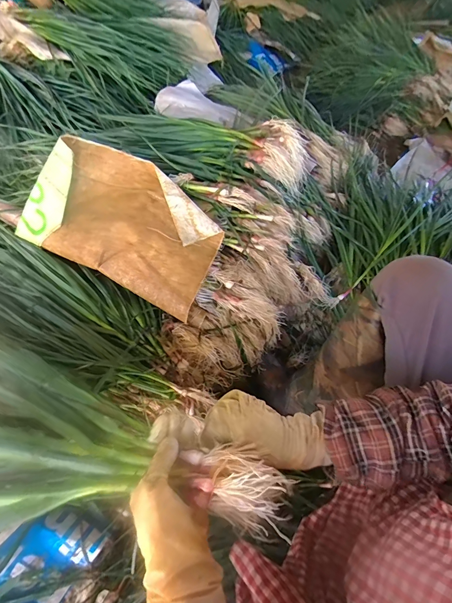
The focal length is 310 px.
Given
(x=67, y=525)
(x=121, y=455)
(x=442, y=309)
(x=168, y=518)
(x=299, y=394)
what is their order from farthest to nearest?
(x=299, y=394) > (x=67, y=525) > (x=442, y=309) > (x=121, y=455) > (x=168, y=518)

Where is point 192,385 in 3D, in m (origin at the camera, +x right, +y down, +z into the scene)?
(-0.061, 0.151, 0.567)

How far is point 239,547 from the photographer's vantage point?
38.1cm

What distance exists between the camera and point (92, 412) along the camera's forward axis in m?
0.403

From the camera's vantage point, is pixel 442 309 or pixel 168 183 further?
pixel 168 183

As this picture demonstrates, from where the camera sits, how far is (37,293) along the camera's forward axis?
620 millimetres

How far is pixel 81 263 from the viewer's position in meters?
0.620

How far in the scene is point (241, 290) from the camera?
0.601 metres

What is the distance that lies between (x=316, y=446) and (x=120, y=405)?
32.9 cm

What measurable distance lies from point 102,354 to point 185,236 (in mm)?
271

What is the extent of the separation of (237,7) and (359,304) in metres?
2.335

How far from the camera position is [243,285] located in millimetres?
611

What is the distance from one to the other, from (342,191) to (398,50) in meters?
1.142

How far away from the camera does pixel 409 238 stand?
28.90 inches

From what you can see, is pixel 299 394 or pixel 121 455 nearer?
pixel 121 455

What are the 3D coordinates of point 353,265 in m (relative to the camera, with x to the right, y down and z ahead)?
(0.306, -0.086, 0.756)

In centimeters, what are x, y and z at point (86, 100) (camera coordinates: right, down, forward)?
(-41.9, -60.3, 94.4)

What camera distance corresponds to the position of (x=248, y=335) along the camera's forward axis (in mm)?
664

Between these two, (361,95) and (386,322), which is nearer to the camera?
(386,322)

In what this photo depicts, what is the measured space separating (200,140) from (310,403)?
64.1cm

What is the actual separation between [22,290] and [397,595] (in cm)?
70.7

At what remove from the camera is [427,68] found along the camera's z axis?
1449 millimetres

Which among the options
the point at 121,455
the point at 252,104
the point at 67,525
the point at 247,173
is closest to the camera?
the point at 121,455
